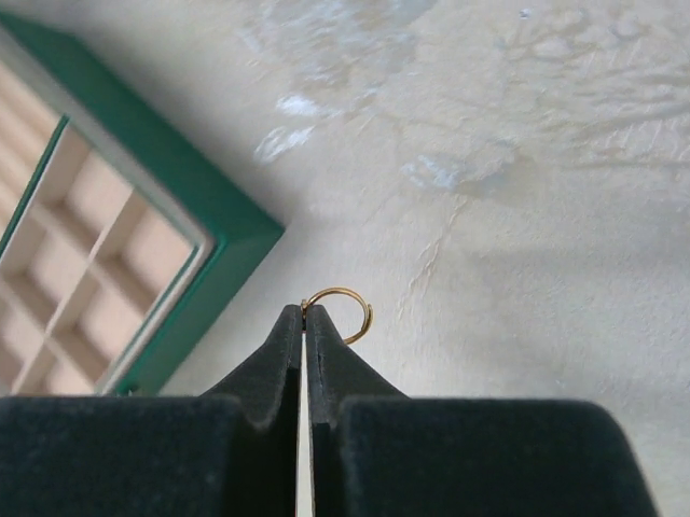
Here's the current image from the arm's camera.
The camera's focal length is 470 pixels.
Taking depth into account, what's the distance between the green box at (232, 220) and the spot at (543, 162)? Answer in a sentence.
It's about 13.3 cm.

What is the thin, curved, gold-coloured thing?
A small gold ring

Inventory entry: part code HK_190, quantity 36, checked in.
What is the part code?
The part code is HK_190.

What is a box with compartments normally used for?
It is used to store and sort small items.

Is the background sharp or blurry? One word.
Blurry

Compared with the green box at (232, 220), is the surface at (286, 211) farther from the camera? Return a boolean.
True

